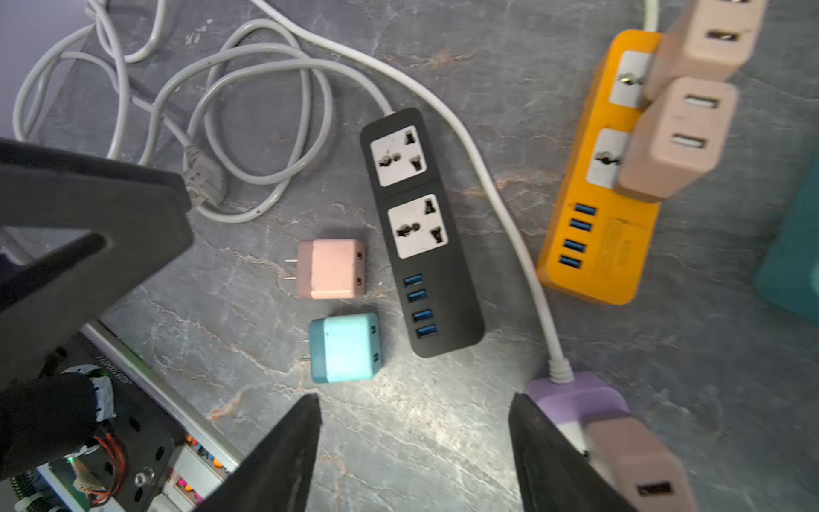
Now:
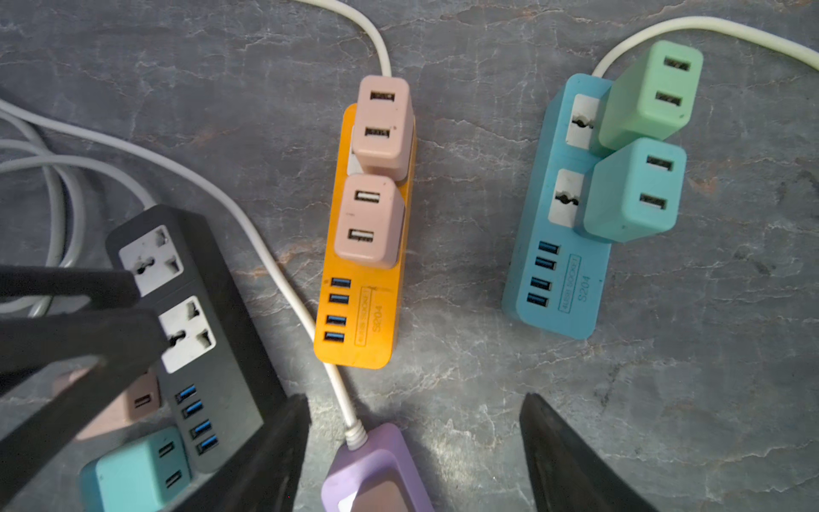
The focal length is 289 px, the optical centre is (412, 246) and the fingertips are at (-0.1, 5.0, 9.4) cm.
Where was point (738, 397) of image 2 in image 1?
out of view
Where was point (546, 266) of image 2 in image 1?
out of view
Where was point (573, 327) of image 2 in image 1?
out of view
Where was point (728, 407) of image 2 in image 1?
out of view
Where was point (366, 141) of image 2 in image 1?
[706, 44]
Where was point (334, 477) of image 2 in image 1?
[546, 401]
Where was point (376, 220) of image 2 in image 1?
[712, 127]
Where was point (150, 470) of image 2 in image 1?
[367, 340]
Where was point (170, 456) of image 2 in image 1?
[374, 337]
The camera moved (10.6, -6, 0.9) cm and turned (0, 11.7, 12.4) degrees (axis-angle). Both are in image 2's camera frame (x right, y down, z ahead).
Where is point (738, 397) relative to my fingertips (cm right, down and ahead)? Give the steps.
Match in image 1: out of view, so can't triangulate
Estimated depth ~ 19.6 cm
Right of the camera ~ 22.1 cm
Down from the camera ~ 9.6 cm
From the fingertips = (right, down, depth) - fingertips = (22.1, 9.6, 19.6) - (-0.1, 5.0, 9.4) = (22.2, 4.6, 10.2) cm
Would the fingertips close on that exact spot? no
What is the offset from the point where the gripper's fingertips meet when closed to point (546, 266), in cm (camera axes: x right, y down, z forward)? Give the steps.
Match in image 1: out of view, so can't triangulate
Estimated depth ~ 18.1 cm
Right of the camera = (x - centre x) * depth / focal length = (546 - 412) * 18.1 / 289 = 8.4 cm
Down from the camera = (y - centre y) * depth / focal length = (266 - 246) * 18.1 / 289 = 1.3 cm
From the fingertips = (right, down, depth) - fingertips = (8.4, 1.3, 18.1) - (-0.1, 5.0, 9.4) = (8.5, -3.7, 8.7) cm
Would the fingertips close on that exact spot? no
